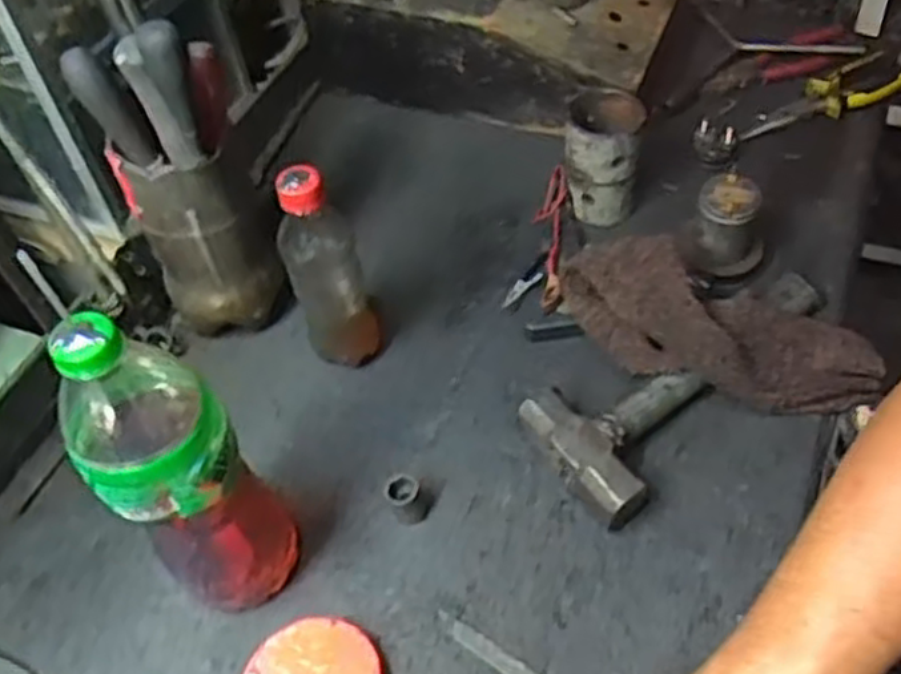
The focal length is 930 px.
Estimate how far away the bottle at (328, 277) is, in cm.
70.3
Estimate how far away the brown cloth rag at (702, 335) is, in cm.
73.8
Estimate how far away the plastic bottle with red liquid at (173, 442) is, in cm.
55.1
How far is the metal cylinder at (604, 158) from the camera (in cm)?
83.5
